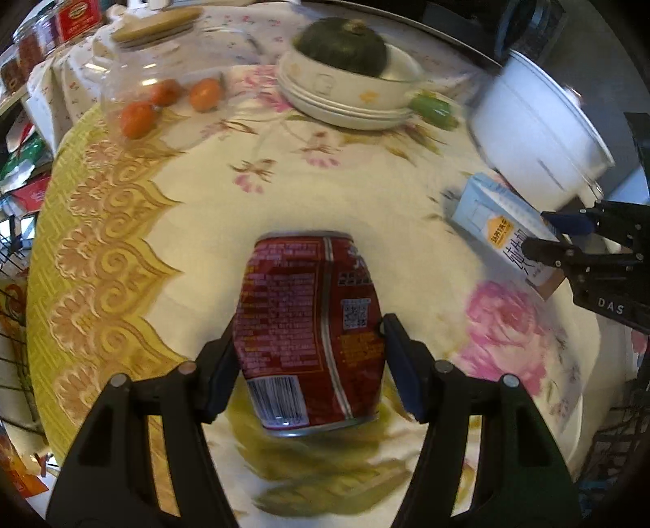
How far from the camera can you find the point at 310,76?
0.191 meters

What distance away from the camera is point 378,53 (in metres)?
0.182

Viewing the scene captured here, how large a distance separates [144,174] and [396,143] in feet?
0.856

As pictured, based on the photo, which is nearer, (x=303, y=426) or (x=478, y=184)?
(x=303, y=426)

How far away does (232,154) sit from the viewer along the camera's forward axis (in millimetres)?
203

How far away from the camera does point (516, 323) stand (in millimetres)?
184

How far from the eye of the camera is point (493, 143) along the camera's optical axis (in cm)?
26.0

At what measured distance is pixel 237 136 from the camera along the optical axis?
21.3 cm

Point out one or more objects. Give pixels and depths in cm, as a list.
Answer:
- can [311, 349]: 9.0 cm

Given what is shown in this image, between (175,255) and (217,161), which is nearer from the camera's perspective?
(175,255)

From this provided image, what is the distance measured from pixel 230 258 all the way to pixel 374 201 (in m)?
0.128

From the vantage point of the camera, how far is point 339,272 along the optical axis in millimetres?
98

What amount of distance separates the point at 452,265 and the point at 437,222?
0.144 feet

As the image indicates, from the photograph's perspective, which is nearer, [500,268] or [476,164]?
[500,268]

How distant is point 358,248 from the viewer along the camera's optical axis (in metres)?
0.187

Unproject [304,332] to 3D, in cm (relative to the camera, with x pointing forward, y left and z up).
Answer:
(9.2, 0.4, -2.9)

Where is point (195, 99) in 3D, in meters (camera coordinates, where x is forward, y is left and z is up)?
(0.202, 0.124, 0.164)

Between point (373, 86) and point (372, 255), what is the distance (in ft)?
0.499
